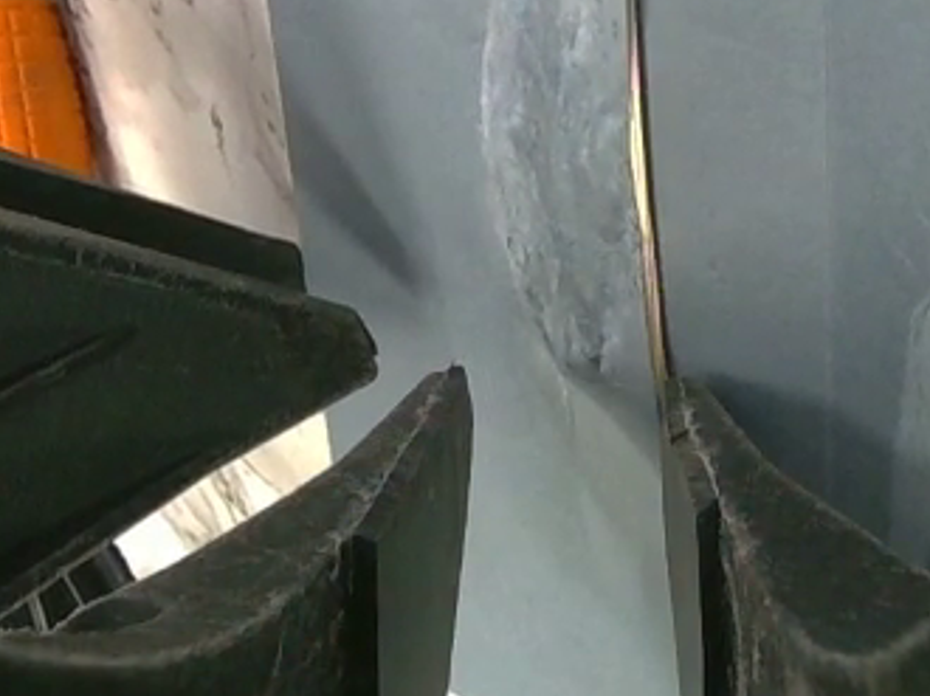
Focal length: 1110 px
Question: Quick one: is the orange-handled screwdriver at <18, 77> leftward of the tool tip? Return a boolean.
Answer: true

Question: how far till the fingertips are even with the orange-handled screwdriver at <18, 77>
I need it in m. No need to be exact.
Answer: 0.11

